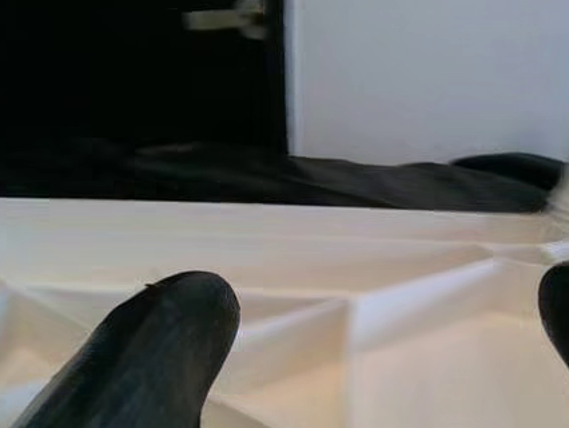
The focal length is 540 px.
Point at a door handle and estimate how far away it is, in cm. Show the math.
Position in the image: (233, 19)
Edges: (182, 16), (265, 16)
Size in pixels = 265 - 182 = 83 px
True size ~ 12.2 cm
Depth = focal length * true size / size in pixels = 540 * 12.2 / 83 = 79.4 cm
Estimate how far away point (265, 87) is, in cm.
79.3
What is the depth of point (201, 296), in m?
0.09
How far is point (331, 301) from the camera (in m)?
0.25
